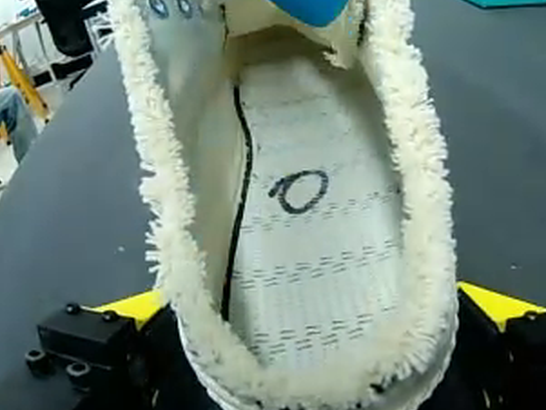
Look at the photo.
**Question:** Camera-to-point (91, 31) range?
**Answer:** 45.0 inches.

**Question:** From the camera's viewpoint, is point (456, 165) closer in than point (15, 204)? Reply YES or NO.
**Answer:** YES.

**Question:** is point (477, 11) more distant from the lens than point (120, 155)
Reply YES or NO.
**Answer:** YES.

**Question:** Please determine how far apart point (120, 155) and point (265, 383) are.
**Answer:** 7.5 inches.

